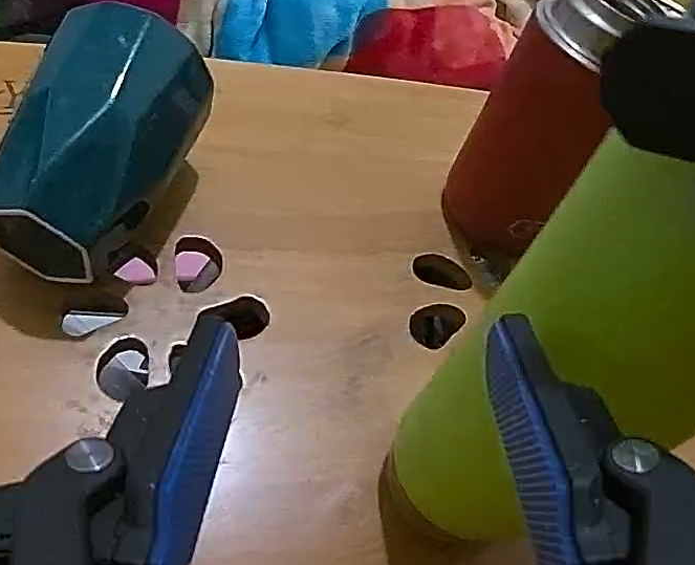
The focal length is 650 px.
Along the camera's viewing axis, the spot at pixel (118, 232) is 0.214 m out.
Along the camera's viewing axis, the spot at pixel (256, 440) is 0.217 m out.
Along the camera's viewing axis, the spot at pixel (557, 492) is 0.077 m out.
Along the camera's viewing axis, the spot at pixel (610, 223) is 0.104 m out.
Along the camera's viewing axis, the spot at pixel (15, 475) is 0.184 m out.
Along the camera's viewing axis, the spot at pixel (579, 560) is 0.068 m out.
